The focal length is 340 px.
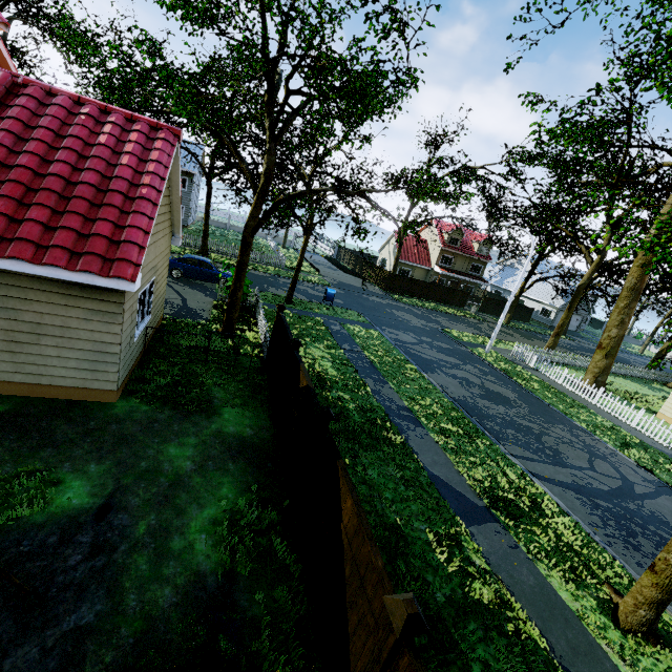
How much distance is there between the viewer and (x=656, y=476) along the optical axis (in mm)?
13281

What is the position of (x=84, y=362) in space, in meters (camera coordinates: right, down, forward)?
(-5.79, 0.62, 7.74)

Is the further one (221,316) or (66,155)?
(221,316)

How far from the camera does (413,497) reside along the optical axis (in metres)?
8.02

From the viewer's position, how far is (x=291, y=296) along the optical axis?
21734 millimetres

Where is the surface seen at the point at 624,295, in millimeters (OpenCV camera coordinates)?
(17116, -2401, 19953)

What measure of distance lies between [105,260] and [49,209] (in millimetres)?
1490

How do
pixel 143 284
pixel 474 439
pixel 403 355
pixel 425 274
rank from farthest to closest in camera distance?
pixel 425 274 → pixel 403 355 → pixel 474 439 → pixel 143 284

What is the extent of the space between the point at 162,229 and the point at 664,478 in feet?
67.3

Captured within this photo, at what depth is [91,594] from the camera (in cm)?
452

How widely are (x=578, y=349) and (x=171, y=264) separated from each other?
41514 mm

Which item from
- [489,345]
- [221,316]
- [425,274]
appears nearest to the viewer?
[221,316]

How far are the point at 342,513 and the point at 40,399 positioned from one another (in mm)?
7658

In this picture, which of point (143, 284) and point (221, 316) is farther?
point (221, 316)

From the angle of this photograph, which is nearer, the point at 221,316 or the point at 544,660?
the point at 544,660

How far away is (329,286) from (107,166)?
24.6 metres

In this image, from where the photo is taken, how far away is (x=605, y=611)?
6.76 m

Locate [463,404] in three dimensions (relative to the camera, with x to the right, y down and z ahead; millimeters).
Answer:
(5571, 3003, 14672)

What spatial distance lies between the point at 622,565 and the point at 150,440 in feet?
37.5

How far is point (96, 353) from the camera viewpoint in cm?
773

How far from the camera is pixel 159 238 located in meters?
10.3

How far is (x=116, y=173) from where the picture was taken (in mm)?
7656

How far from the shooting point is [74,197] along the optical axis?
23.2ft
